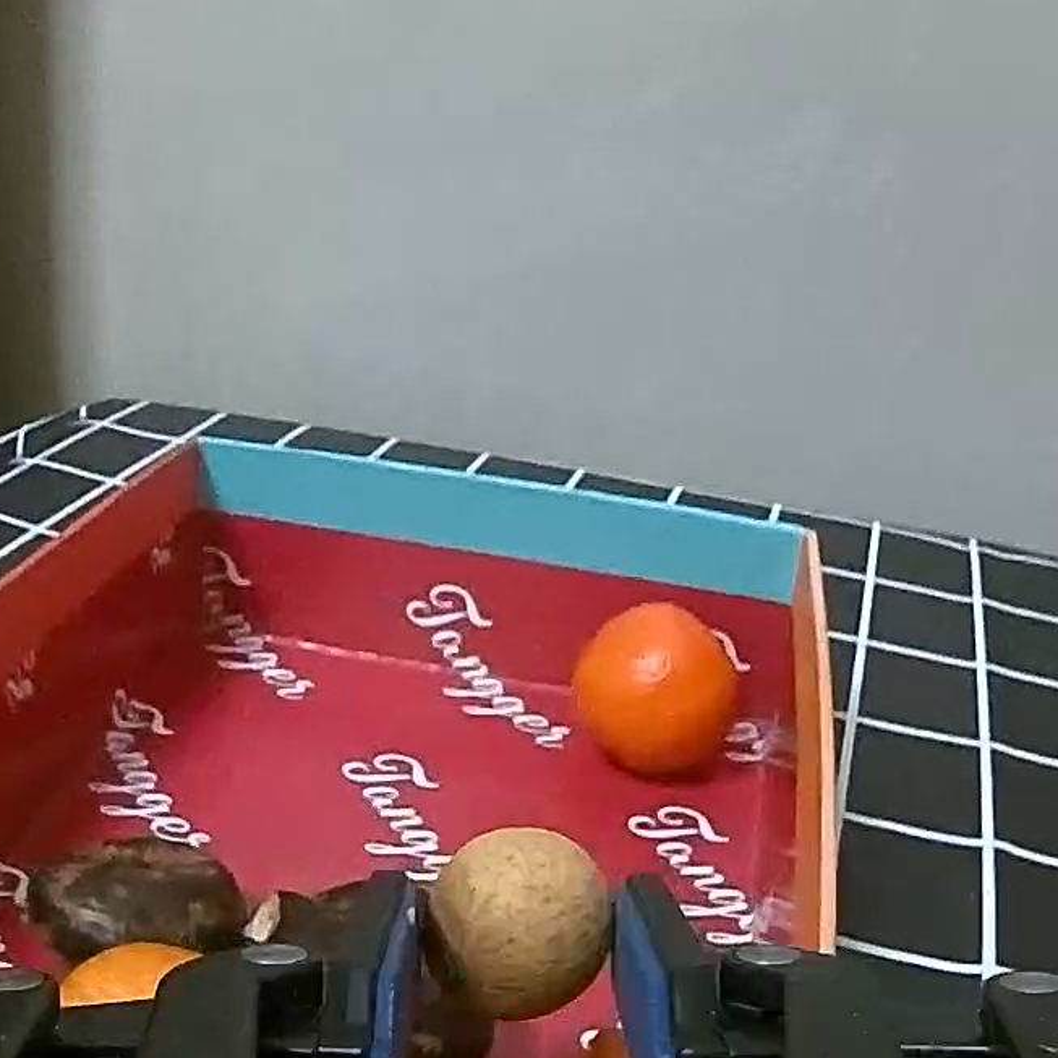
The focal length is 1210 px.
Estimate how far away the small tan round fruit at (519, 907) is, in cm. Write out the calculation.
Real span ≈ 2.1 cm
Endpoints: (502, 830), (543, 1014)
Span in pixels = sqrt((543 - 502)^2 + (1014 - 830)^2) = 189 px
Distance = focal length * real span / span in pixels = 1210 * 2.1 / 189 = 13.4 cm
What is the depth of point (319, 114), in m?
0.487
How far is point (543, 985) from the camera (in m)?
0.128
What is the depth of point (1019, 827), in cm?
28.6
